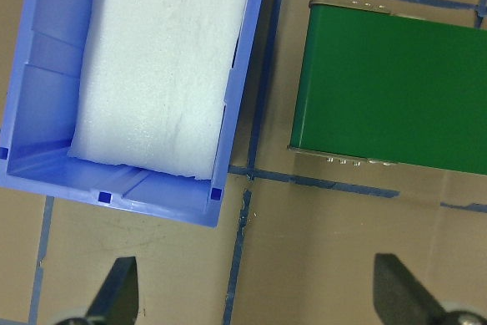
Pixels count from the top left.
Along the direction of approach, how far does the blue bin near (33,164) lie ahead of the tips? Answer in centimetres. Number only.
21.5

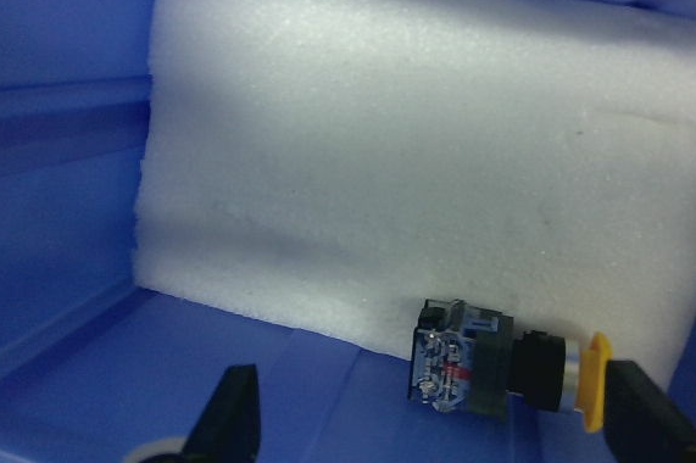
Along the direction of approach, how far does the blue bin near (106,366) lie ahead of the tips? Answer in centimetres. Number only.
5.8

